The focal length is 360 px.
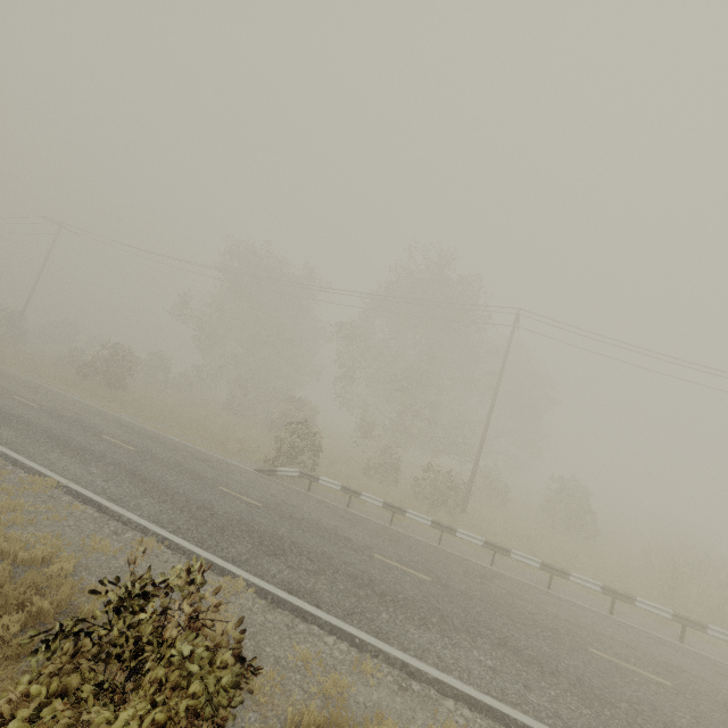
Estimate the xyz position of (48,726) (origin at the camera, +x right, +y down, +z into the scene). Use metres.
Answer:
(-2.37, 2.72, 2.73)

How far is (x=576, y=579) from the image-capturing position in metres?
12.8

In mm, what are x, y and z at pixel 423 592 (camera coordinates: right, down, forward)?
(1574, 6011, 9594)

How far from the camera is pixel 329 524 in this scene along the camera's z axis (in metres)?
12.3

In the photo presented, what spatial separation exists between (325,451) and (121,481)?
16.5 m

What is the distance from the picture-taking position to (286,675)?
596cm

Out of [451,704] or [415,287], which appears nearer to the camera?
[451,704]

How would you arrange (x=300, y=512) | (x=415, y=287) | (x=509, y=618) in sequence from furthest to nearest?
(x=415, y=287) → (x=300, y=512) → (x=509, y=618)

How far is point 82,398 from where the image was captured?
21250 mm

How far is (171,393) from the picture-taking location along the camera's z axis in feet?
105

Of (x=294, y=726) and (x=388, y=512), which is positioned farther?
(x=388, y=512)

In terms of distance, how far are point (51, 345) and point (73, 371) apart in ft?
69.0

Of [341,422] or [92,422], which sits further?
[341,422]

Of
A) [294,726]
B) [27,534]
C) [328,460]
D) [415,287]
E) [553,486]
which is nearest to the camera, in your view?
[294,726]

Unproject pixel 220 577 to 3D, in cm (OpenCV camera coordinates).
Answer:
(-317, 470, 802)

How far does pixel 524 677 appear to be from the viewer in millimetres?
7391

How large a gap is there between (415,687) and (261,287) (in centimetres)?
2950

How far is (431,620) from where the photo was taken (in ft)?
27.6

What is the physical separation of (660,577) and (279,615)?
1967cm

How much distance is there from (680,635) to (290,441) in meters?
16.0
